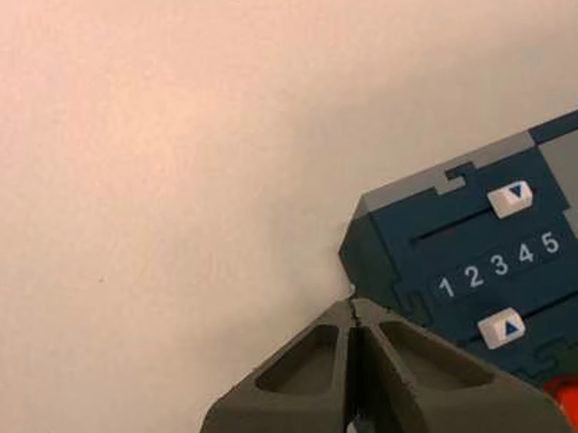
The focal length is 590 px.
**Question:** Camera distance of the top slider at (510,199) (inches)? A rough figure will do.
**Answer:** 11 in

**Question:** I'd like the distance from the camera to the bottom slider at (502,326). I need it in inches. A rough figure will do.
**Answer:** 10 in

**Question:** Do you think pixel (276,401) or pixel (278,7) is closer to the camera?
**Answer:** pixel (276,401)

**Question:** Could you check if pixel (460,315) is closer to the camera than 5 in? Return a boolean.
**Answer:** false

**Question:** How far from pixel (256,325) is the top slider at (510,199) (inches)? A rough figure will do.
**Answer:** 7 in

